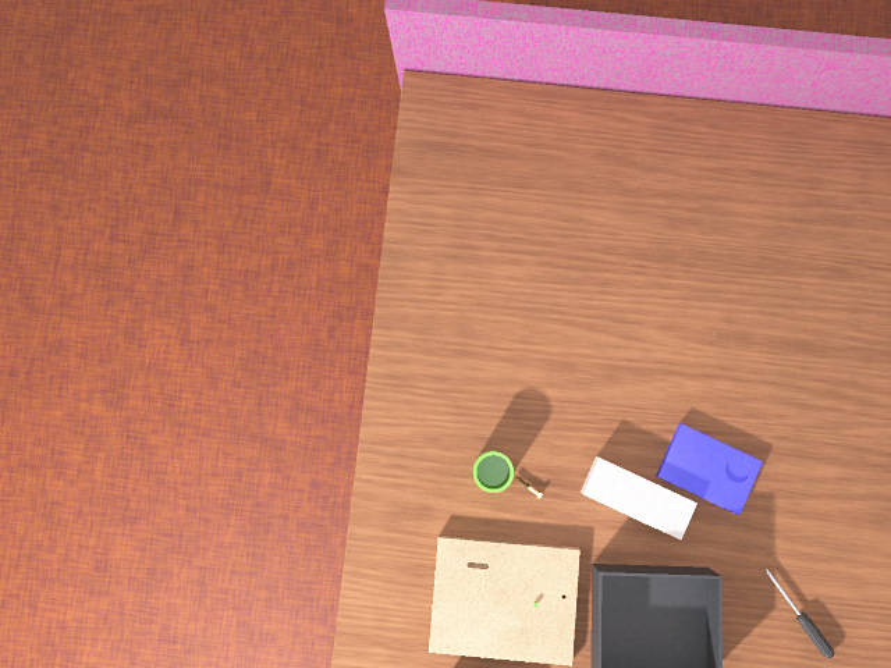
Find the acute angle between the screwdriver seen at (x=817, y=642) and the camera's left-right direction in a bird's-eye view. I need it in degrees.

54

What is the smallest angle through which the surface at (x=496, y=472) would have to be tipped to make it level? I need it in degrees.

1

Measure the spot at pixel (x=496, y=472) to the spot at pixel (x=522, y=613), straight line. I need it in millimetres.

167

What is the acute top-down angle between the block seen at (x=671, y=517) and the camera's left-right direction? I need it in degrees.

25

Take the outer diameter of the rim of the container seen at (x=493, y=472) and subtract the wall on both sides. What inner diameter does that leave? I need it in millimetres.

40

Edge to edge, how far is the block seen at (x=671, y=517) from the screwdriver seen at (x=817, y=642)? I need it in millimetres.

108

